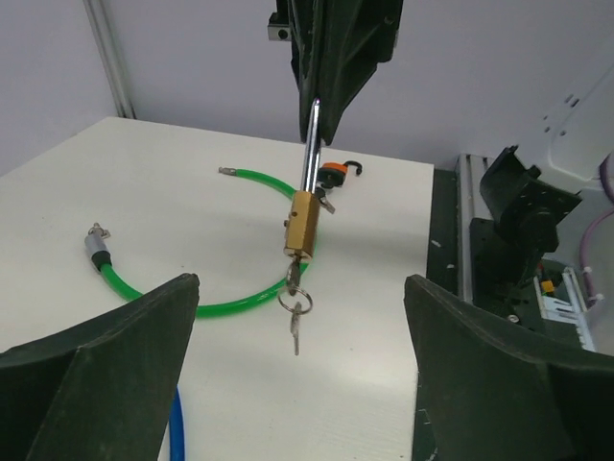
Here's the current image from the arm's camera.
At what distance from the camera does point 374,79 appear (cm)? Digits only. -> 66.9
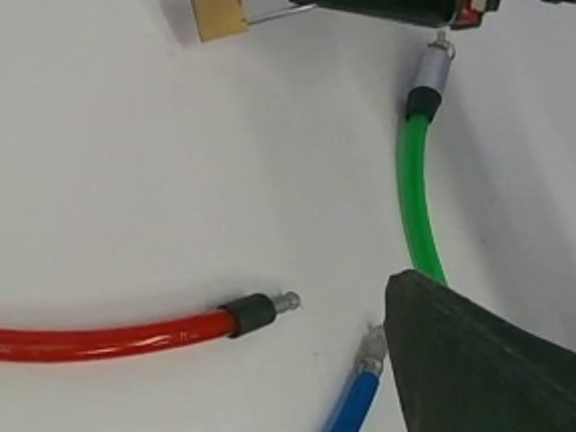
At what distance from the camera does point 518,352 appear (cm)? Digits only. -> 10.8
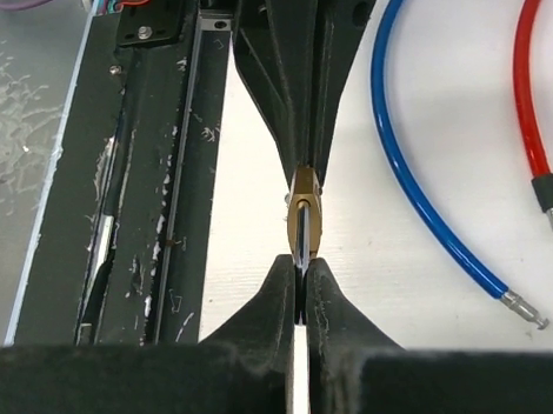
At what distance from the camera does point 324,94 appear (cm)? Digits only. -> 19.7
